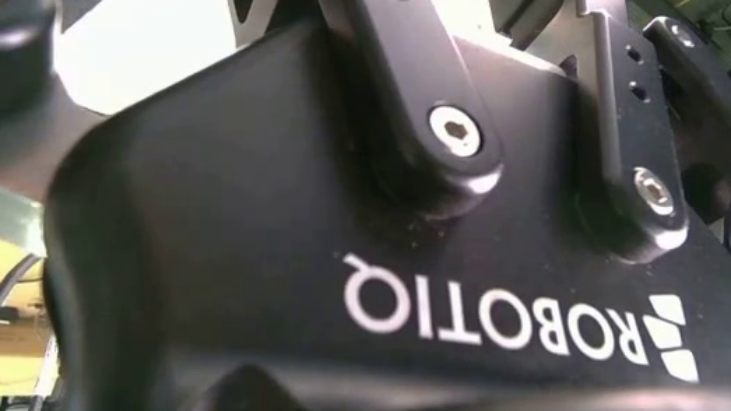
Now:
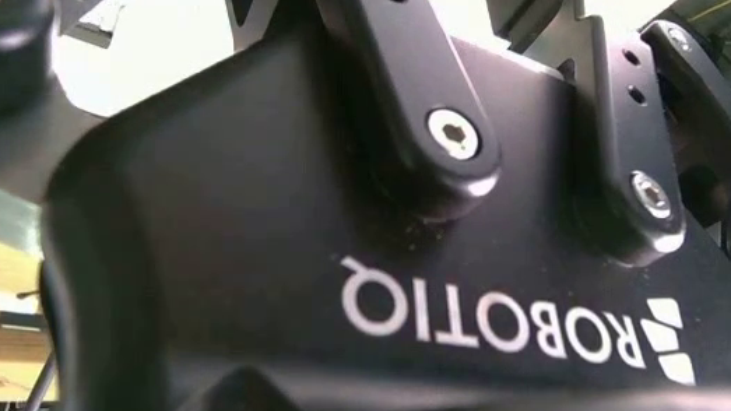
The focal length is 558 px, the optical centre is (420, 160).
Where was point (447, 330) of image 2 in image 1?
moved
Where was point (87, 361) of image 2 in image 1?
on the gripper
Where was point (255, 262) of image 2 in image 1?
on the gripper
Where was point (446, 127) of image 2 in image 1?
moved
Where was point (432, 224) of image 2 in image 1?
moved
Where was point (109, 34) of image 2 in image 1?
out of view
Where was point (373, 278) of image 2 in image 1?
moved
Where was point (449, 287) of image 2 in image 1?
moved
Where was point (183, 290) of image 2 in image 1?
on the gripper
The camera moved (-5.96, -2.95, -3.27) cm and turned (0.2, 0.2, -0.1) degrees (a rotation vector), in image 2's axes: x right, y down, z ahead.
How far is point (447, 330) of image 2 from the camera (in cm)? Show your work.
Same point in image 1: it moved, so can't triangulate
Estimated depth ≈ 6.8 cm
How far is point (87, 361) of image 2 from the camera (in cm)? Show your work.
Same point in image 1: it moves with the camera, so can't triangulate
Estimated depth ≈ 5.5 cm
